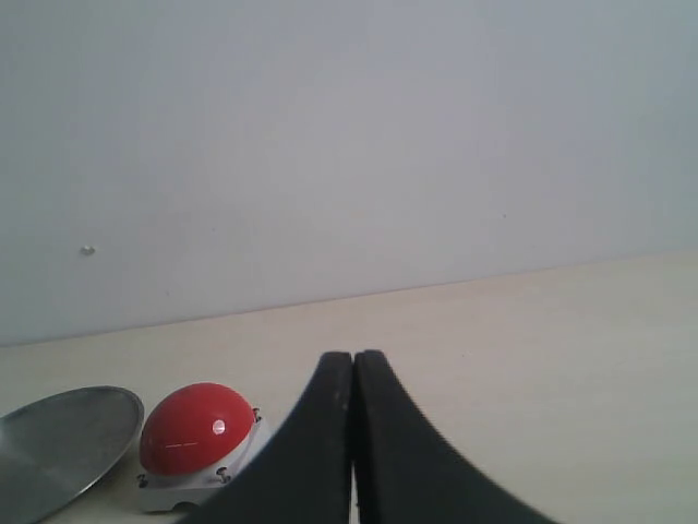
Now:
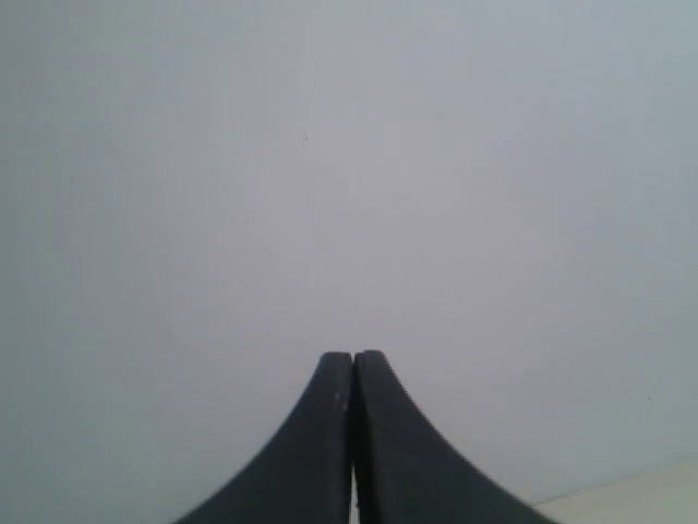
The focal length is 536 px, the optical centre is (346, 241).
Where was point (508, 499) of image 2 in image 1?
on the gripper
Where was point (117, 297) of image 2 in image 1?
out of view
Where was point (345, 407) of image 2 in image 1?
on the gripper
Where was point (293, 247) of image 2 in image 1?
out of view
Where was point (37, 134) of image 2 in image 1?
out of view
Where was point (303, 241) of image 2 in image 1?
out of view
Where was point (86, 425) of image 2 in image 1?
out of view
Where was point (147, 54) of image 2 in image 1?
out of view
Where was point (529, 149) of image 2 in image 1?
out of view
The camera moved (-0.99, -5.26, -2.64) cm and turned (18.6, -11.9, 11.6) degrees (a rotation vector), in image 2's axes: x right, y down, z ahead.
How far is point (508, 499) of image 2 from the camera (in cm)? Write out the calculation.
Same point in image 1: it moves with the camera, so can't triangulate
Depth by eye ≈ 6.4 cm
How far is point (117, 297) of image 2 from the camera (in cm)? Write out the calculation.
Same point in image 1: out of view, so can't triangulate
Depth by eye ≈ 55.0 cm
